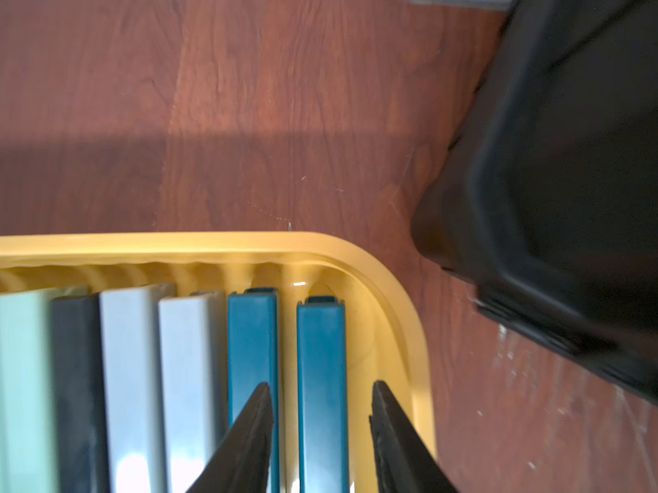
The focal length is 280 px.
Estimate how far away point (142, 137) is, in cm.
19.4
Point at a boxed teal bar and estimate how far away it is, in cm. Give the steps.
Position in the image: (322, 314)
Opposite edges: (297, 395), (346, 394)
Size in the image = √((346 - 297)² + (395 - 394)²) = 49 px
True size ≈ 2.7 cm
Depth = focal length × true size / size in the image = 280 × 2.7 / 49 = 15.4 cm
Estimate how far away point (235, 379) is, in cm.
15.3
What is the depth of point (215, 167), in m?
0.19
